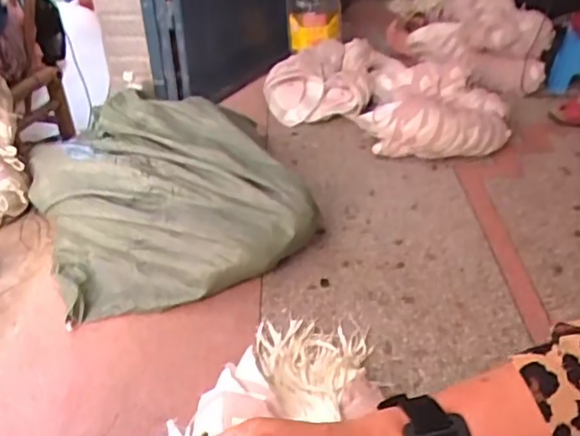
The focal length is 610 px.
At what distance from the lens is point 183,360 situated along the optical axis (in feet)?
3.858

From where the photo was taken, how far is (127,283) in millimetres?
1301

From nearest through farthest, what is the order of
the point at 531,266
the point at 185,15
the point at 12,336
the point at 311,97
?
the point at 12,336 < the point at 531,266 < the point at 185,15 < the point at 311,97

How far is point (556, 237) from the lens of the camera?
4.951 feet

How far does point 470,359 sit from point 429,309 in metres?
0.146

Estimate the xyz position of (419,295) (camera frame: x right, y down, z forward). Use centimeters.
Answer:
(28.1, 16.8, 132.7)

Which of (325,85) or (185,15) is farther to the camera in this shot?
(325,85)

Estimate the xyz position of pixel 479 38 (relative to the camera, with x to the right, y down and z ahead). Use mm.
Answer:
(657, -622, 2126)

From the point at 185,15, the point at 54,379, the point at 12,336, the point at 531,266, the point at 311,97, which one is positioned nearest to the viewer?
the point at 54,379

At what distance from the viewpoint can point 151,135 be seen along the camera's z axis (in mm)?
1457

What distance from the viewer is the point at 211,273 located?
1284mm

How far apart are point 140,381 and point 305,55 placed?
4.866 feet

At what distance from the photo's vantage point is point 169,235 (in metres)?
1.299

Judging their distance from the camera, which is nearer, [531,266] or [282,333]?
[282,333]

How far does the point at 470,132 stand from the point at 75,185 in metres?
1.100

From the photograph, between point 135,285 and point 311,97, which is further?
point 311,97

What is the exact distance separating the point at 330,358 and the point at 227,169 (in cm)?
48.7

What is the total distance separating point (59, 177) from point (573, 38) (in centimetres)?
172.5

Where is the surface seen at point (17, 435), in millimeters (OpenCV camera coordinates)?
(-467, 372, 1047)

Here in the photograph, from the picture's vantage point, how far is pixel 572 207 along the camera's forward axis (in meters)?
1.637

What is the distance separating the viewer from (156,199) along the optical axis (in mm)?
1366

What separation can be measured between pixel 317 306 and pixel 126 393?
425 millimetres

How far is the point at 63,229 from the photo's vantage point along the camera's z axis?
55.76 inches
